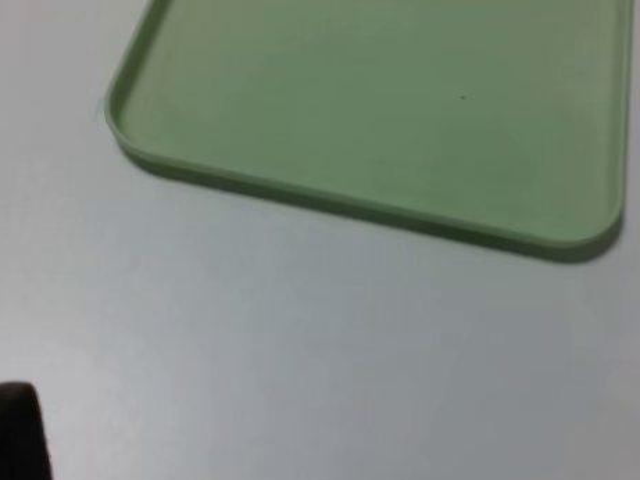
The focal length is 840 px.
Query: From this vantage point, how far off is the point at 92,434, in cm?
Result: 35.2 centimeters
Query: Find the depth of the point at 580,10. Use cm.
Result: 47.2 centimeters
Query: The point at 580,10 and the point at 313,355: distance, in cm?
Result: 25.6 centimeters
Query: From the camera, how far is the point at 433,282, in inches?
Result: 15.3 inches
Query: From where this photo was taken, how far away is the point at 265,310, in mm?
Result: 381 millimeters
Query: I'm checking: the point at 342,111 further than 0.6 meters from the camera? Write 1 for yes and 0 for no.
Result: 0
